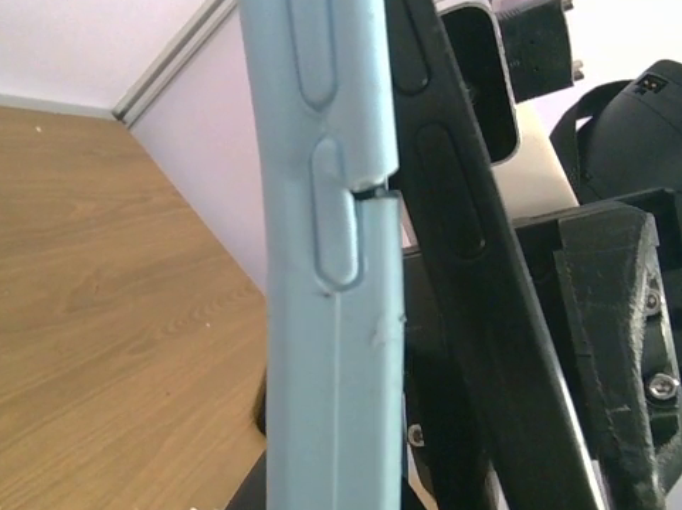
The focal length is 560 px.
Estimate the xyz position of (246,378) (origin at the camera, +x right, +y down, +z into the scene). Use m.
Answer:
(-0.101, 0.133, 0.586)

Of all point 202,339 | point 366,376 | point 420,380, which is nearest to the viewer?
point 366,376

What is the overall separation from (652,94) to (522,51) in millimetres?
102

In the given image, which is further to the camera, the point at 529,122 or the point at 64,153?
the point at 64,153

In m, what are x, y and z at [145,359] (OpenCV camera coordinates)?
(-0.173, 0.093, 0.483)

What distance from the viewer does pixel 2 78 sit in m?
0.59

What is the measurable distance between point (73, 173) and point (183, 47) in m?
0.28

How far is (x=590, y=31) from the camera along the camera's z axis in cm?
67.2

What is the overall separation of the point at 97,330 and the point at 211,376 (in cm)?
12.7

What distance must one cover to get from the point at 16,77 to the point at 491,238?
68.3 centimetres

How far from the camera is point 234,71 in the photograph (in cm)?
77.7

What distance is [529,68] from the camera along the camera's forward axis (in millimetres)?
144

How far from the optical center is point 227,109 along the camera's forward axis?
0.79m

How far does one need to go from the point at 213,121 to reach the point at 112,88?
141 mm

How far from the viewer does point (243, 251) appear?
2.657 ft

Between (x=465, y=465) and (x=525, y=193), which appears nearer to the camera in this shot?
(x=465, y=465)

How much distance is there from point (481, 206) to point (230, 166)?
2.515ft

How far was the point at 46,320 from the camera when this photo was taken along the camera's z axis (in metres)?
0.42

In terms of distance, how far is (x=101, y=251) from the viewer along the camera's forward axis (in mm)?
535

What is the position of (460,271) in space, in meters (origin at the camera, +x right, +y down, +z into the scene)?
(0.013, 0.002, 0.062)

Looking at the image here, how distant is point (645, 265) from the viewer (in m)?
0.11

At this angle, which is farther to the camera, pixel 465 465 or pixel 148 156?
pixel 148 156

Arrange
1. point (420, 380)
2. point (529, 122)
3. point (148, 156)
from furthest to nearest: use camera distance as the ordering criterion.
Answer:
point (148, 156)
point (529, 122)
point (420, 380)
